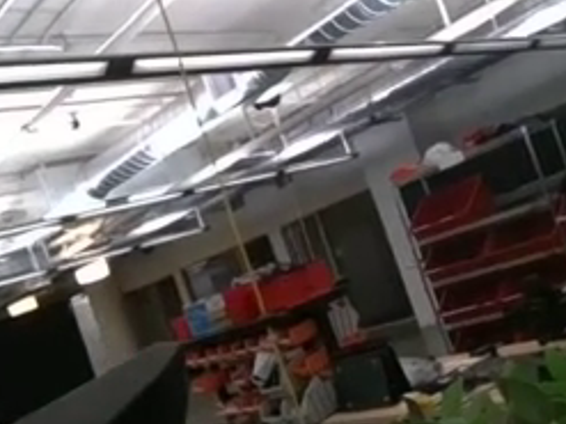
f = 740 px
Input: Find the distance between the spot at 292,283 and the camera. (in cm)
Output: 335.4 centimetres.
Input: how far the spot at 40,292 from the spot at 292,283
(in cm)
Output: 263.9 centimetres.
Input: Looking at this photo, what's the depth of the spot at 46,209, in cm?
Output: 549.3 centimetres.
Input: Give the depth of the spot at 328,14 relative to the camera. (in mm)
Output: 5071 millimetres.
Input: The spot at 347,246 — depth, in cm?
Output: 552.9 centimetres.
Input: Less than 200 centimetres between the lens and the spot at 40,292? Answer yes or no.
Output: No.
